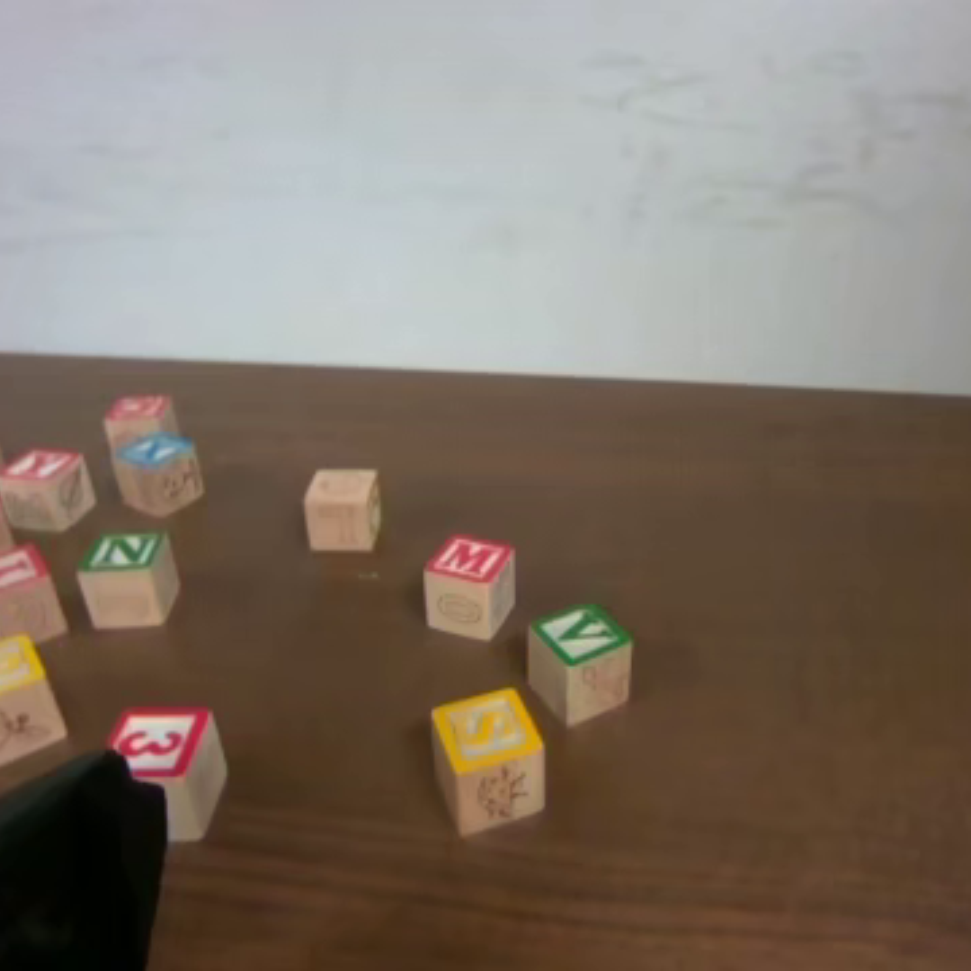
Tell me the sideways offset of the yellow block at x=486, y=732 relative to the end effector.
Options: 27 millimetres left | 27 millimetres right
27 millimetres left
find the forward offset of the yellow block at x=486, y=732 from the fingertips along the gripper's pointing direction
Options: 157 millimetres | 310 millimetres | 220 millimetres
157 millimetres
